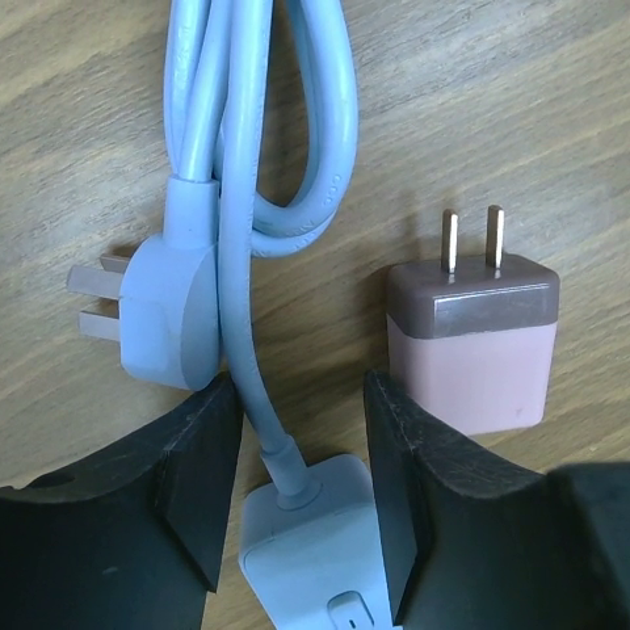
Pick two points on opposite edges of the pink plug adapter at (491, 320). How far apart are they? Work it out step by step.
Real size ≈ 4.3 cm
Endpoints: (387, 320), (557, 320)
Apparent size = 557 - 387 = 170 px
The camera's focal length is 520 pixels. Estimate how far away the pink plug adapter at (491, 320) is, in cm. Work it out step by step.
Depth = focal length × real size / apparent size = 520 × 4.3 / 170 = 13.2 cm
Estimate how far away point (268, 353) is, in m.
0.15
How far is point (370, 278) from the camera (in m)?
0.15
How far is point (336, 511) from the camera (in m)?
0.14
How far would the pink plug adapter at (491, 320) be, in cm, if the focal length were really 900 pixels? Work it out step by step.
Depth = focal length × real size / apparent size = 900 × 4.3 / 170 = 22.8 cm
